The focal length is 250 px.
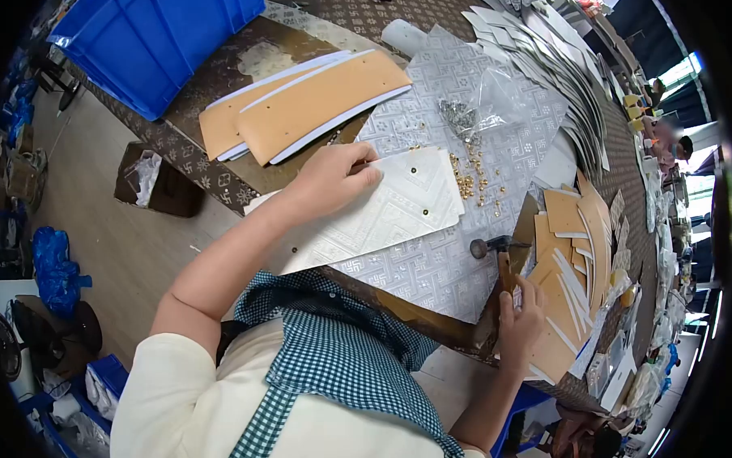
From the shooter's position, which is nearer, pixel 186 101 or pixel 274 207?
pixel 274 207

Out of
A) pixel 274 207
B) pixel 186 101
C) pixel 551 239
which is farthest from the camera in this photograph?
pixel 551 239

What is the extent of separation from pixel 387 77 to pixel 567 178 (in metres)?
0.482

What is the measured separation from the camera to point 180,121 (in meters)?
0.312

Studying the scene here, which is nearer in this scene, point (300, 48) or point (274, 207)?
point (274, 207)

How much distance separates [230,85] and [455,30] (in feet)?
1.775

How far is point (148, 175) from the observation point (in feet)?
2.374

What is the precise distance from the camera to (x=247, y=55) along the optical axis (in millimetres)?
340

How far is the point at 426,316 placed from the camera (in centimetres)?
36.3

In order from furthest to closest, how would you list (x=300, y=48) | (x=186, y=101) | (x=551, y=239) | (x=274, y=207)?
(x=551, y=239) > (x=300, y=48) > (x=186, y=101) > (x=274, y=207)

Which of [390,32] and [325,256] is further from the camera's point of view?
[390,32]

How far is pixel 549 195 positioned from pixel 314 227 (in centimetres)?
48.9

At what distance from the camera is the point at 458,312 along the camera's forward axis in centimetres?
36.6

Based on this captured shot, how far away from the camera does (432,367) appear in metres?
1.128

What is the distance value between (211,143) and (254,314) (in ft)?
0.998

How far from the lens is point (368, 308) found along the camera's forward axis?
1.677ft

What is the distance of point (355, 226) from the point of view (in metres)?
0.328

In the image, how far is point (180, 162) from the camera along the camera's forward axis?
32.1cm

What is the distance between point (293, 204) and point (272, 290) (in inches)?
9.59

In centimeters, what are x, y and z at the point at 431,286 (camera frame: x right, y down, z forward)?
(10.0, 8.7, 36.1)

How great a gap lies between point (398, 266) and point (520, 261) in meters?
0.253

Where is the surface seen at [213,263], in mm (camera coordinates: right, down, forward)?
(-162, 37, 227)

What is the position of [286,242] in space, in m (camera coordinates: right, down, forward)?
(-0.107, 0.018, 0.323)
